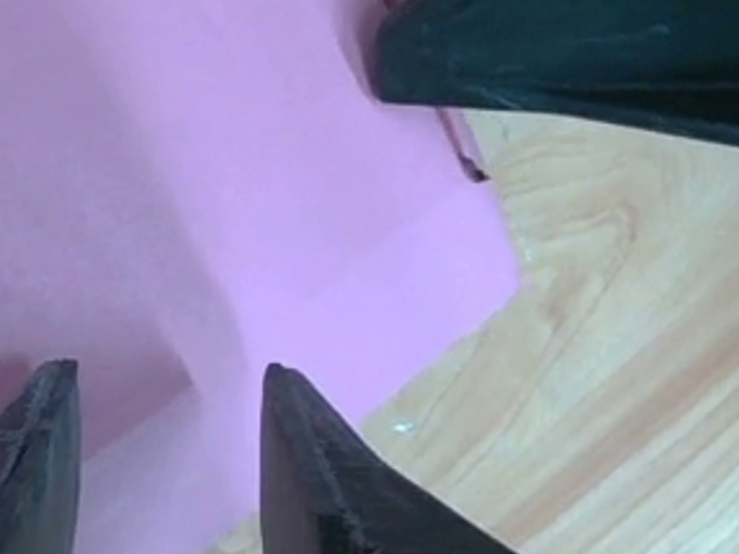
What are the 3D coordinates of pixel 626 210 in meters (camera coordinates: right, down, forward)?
(0.054, -0.014, 0.252)

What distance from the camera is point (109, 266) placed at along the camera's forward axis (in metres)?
0.156

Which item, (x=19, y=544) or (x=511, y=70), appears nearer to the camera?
(x=19, y=544)

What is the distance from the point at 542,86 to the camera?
17.4 cm

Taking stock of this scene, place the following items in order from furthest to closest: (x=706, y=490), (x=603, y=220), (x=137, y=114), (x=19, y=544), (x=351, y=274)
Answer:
(x=706, y=490) > (x=603, y=220) > (x=351, y=274) > (x=137, y=114) > (x=19, y=544)

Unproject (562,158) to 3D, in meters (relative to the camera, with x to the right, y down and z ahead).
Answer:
(0.039, -0.025, 0.241)

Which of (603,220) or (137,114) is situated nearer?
(137,114)

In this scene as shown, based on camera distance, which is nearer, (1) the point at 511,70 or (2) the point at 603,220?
(1) the point at 511,70

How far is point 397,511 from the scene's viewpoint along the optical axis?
0.098 metres

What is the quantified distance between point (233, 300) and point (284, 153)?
0.024m

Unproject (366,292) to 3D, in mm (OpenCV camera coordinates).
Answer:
(-1, 2, 181)

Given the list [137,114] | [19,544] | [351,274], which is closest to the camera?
[19,544]

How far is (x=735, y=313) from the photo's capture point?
27.3 cm

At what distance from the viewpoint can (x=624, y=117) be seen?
170mm

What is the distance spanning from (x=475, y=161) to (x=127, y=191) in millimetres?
64

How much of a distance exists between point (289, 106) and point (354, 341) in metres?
0.039

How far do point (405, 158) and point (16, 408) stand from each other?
0.085 m

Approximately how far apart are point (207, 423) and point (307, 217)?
0.036 metres

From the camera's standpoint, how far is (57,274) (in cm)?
15.2

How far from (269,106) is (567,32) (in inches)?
1.76

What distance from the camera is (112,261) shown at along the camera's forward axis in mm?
156

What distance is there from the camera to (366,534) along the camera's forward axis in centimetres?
9.2

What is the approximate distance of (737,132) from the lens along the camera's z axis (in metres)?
0.165
